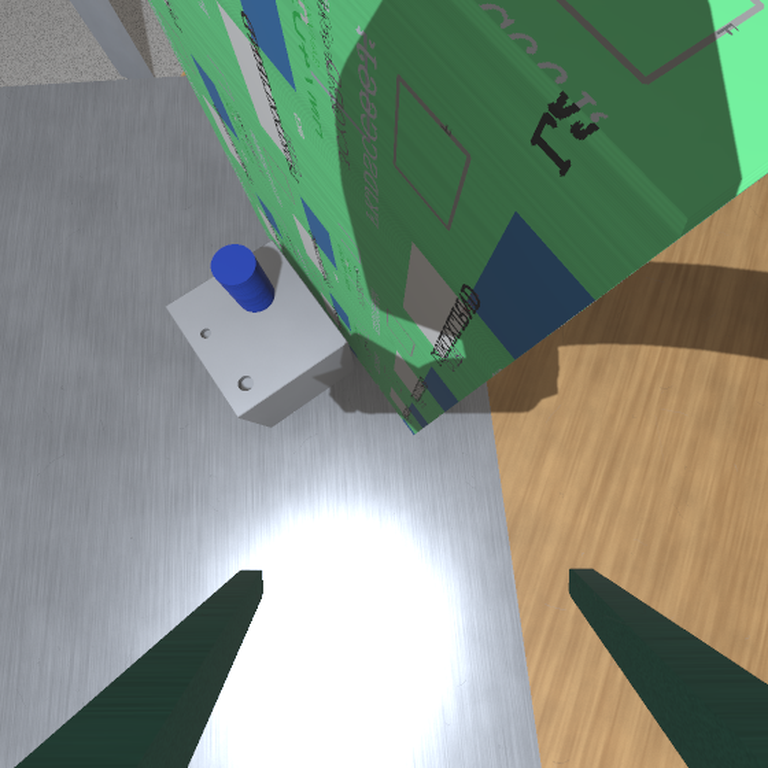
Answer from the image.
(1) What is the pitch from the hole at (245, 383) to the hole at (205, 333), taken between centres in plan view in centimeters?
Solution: 3.8
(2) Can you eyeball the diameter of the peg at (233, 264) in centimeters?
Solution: 2.2
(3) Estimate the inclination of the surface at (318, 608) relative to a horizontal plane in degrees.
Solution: 0
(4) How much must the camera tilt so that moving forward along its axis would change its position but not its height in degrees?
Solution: 79
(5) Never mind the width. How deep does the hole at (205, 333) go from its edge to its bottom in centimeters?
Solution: 0.4
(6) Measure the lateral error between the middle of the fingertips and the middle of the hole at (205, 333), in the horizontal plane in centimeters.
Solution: 15.4
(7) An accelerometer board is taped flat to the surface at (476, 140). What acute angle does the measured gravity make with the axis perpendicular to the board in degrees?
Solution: 90
